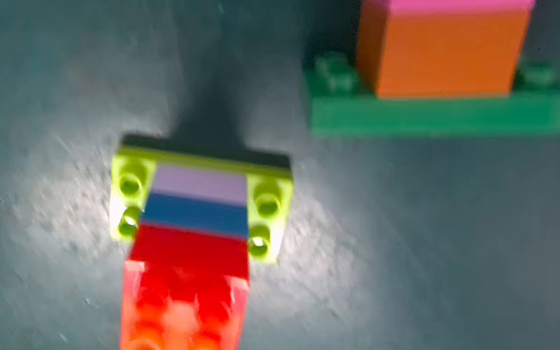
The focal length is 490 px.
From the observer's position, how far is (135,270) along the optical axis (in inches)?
4.76

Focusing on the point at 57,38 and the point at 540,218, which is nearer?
the point at 57,38

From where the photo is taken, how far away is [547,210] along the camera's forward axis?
7.81 inches

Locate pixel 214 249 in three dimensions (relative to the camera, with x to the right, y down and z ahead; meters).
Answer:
(-0.018, 0.019, 0.133)

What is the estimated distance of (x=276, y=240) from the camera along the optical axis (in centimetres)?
18.6

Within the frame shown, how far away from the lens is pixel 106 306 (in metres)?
0.201

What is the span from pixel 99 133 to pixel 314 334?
0.118 m

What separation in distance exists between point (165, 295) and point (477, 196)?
120mm

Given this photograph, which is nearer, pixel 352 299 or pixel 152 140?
pixel 152 140

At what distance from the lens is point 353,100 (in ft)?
0.473

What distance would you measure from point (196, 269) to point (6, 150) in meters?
0.100

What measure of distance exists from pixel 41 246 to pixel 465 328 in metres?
0.173

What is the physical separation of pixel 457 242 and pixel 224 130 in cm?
9.2

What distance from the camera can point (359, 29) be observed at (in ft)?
0.552

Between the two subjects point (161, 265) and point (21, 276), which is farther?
point (21, 276)

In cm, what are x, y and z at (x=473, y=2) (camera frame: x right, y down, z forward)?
(4.1, -3.6, 13.8)

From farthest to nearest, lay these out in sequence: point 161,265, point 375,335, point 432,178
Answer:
point 375,335, point 432,178, point 161,265

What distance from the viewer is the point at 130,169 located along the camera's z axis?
166mm

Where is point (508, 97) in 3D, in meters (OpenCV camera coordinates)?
(0.053, -0.016, 0.148)

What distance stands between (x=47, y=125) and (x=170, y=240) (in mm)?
75

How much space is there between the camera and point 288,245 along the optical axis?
0.196 metres

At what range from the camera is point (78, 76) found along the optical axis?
16.4 cm

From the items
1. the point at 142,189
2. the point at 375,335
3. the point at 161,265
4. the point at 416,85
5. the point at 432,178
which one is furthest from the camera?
the point at 375,335
